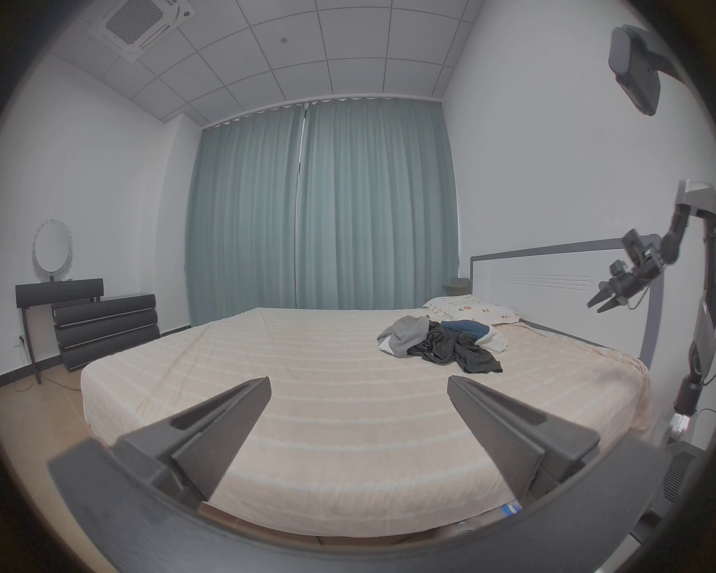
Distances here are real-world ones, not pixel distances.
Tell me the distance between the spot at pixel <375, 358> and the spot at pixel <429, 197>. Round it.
6ft.

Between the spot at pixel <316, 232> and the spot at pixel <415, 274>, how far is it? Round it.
4ft.

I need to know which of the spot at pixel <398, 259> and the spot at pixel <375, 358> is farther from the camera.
The spot at pixel <398, 259>.

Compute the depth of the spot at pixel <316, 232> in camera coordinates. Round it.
6ft.

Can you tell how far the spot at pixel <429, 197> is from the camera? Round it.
6ft.

